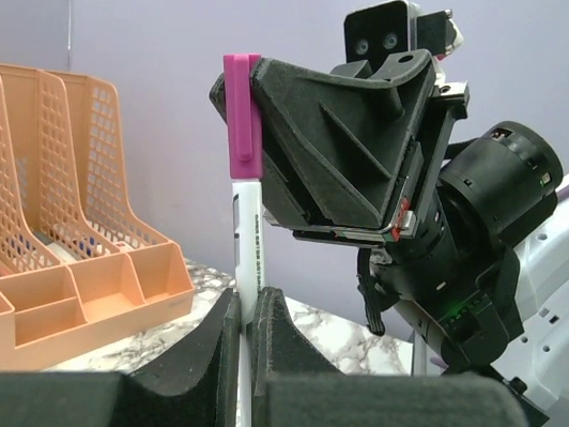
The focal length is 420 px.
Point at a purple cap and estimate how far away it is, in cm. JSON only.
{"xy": [244, 127], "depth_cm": 13.7}
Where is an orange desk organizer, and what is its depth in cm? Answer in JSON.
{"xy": [51, 309], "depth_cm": 46.7}
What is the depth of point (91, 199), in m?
0.737
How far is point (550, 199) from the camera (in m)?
0.273
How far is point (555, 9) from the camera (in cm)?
51.7
